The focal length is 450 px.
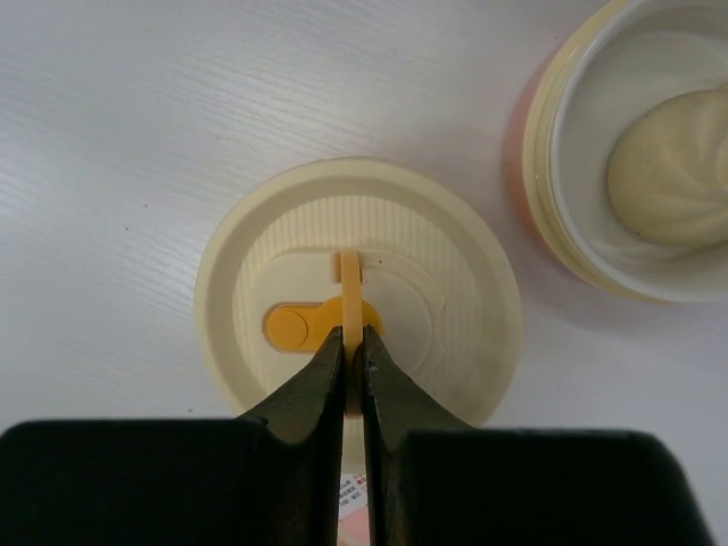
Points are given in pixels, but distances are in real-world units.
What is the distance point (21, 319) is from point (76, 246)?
0.054m

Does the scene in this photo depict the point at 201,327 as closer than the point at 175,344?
Yes

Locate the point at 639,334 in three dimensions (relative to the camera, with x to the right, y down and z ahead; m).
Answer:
(0.135, 0.028, 0.216)

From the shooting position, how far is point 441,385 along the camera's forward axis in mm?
156

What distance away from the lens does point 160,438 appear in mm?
34

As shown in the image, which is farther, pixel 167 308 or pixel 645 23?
pixel 167 308

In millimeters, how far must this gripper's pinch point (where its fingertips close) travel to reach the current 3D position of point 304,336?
18

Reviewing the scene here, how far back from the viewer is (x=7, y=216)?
22.1 centimetres

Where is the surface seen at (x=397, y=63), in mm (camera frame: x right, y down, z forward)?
(15, -94, 196)

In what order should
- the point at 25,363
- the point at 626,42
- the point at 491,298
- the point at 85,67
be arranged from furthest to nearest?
the point at 25,363 → the point at 85,67 → the point at 626,42 → the point at 491,298

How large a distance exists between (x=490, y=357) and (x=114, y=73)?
8.11 inches

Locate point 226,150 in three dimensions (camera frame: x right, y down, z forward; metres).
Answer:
(-0.064, -0.059, 0.208)

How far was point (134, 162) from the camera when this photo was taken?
0.211 metres

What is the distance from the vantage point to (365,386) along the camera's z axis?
0.100 meters

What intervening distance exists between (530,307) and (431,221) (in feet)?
0.315

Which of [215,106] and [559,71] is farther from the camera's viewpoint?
[215,106]

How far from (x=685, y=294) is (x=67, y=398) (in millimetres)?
296

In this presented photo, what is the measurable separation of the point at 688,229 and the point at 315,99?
160 mm

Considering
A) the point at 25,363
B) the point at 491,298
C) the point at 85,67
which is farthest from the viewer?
the point at 25,363

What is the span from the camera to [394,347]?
154mm

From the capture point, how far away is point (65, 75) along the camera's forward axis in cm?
20.4

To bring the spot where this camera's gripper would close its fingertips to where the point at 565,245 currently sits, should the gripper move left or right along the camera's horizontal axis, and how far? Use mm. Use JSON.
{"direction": "right", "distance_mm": 76}

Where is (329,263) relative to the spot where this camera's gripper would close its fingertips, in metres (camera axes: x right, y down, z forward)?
(-0.008, -0.025, 0.004)

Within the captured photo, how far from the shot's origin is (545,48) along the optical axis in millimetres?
191

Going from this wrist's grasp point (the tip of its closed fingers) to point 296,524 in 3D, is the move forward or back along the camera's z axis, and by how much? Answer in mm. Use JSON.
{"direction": "back", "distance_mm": 101}

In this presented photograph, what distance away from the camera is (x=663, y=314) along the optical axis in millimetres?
213

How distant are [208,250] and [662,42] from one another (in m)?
0.190
